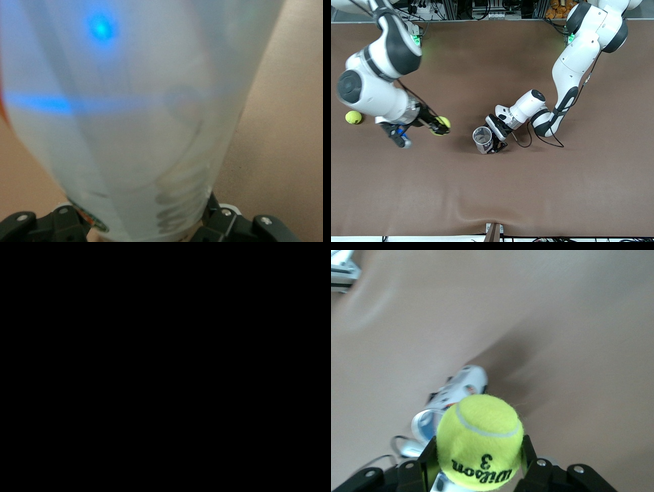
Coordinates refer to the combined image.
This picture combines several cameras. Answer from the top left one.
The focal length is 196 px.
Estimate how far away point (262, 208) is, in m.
0.186
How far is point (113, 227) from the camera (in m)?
0.123
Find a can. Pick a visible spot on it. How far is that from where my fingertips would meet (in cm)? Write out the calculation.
Where the fingertips would meet: pixel (150, 197), depth ≈ 16.4 cm
Can: pixel (142, 111), depth ≈ 18.6 cm
Ahead = object depth - fingertip depth = 18.6 - 16.4 = 2.2 cm
Right of the fingertips ≈ -1.0 cm
Down from the fingertips ≈ -7.3 cm
Total distance = √(ahead² + right² + down²) = √(2.2² + (-1.0)² + (-7.3)²) = 7.7 cm
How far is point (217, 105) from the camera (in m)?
0.236
